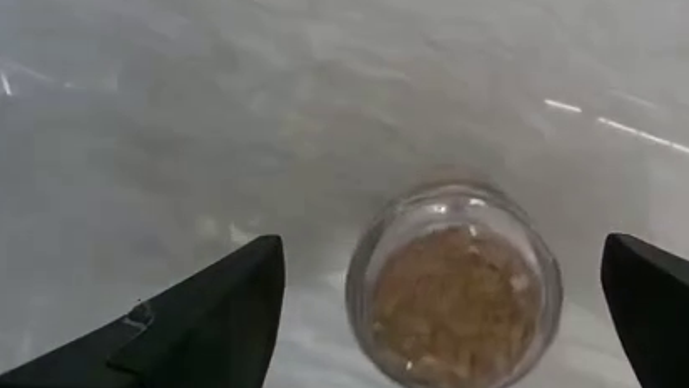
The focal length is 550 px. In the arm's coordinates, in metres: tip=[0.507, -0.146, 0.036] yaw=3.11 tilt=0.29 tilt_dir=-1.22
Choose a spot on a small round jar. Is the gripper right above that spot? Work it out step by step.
Small round jar: pixel (455, 303)
Where the gripper would land: (459, 257)
Gap right in the image ≈ -0.001 m
Gap up in the image ≈ -0.010 m
Image right, in the arm's axes = (cos(yaw), sin(yaw)) = (cos(3.11), sin(3.11)) = (-1.000, 0.032)
Image up, in the arm's axes = (-sin(yaw), cos(yaw)) = (-0.032, -1.000)
Move = gap right × image right + gap up × image up = -0.001 × (-1.000, 0.032) + (-0.010) × (-0.032, -1.000) = (0.001, 0.010) m
Target = tip + move = (0.507, -0.146) + (0.001, 0.010) = (0.508, -0.136) m
Length of the move = √(0.001² + 0.010²) = 0.010 m
Lined up (within 0.02 m)? 0.010 < 0.02, so yes
